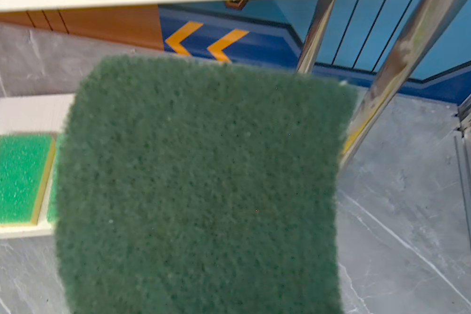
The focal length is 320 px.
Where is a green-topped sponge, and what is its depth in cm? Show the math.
Pixel: (11, 194)
Opposite edges: (2, 225), (25, 133)
Size in the image = √((25 - 2)² + (225 - 133)²) = 95 px
Physical size ≈ 11.6 cm
Distance = focal length × physical size / size in the image = 320 × 11.6 / 95 = 39.1 cm
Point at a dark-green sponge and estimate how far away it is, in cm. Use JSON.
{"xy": [200, 153], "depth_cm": 7.1}
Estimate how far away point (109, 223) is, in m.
0.069
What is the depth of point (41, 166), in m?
0.398
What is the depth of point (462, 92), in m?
0.572
